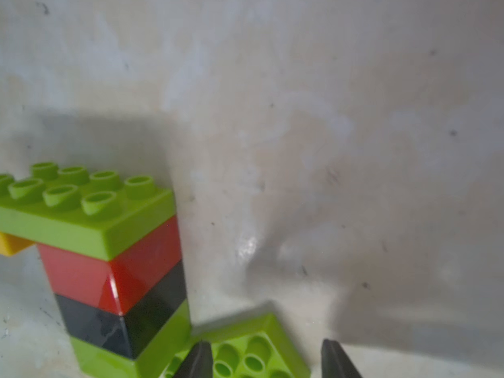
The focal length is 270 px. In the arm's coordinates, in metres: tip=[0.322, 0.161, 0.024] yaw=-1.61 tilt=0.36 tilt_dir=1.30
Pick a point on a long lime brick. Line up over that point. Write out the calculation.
Long lime brick: at (261, 368)
Where the gripper would land: (277, 329)
Gap right in the image ≈ -0.004 m
Gap up in the image ≈ -0.014 m
Image right, in the arm's axes = (cos(yaw), sin(yaw)) = (cos(-1.61), sin(-1.61)) = (-0.039, -0.999)
Image up, in the arm's axes = (-sin(yaw), cos(yaw)) = (0.999, -0.039)
Move = gap right × image right + gap up × image up = -0.004 × (-0.039, -0.999) + (-0.014) × (0.999, -0.039) = (-0.014, 0.005) m
New position = tip + move = (0.322, 0.161) + (-0.014, 0.005) = (0.308, 0.166) m
Distance to move = √((-0.014)² + 0.005²) = 0.015 m
Lined up before the move (within 0.02 m)? 0.015 < 0.02, so yes
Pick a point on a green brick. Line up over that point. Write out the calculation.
Green brick: at (83, 213)
Where the gripper would land: (277, 329)
Gap right in the image ≈ -0.061 m
Gap up in the image ≈ 0.044 m
Image right, in the arm's axes = (cos(yaw), sin(yaw)) = (cos(-1.61), sin(-1.61)) = (-0.039, -0.999)
Image up, in the arm's axes = (-sin(yaw), cos(yaw)) = (0.999, -0.039)
Move = gap right × image right + gap up × image up = -0.061 × (-0.039, -0.999) + 0.044 × (0.999, -0.039) = (0.046, 0.059) m
New position = tip + move = (0.322, 0.161) + (0.046, 0.059) = (0.368, 0.220) m
Distance to move = √(0.046² + 0.059²) = 0.075 m
Lined up before the move (within 0.02 m)? 0.075 ≥ 0.02, so no
